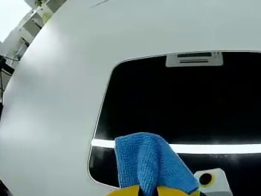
straight-line distance the surface at 171,10 to the blue cleaning cloth at 146,163 ... 264 millimeters
depth at the white table at 79,47 ... 315 millimeters
camera-to-blue cleaning cloth at 146,163 distance ... 103 millimeters
distance from camera to the surface at 54,77 ... 304 millimeters
front-most of the surface at 203,157, the surface at 83,124 ... the surface at 203,157
depth of the surface at 181,182 ... 97 millimeters
the surface at 24,44 vs the surface at 218,194 closest ... the surface at 218,194
sensor-to-surface at 171,10 distance ... 249 millimeters
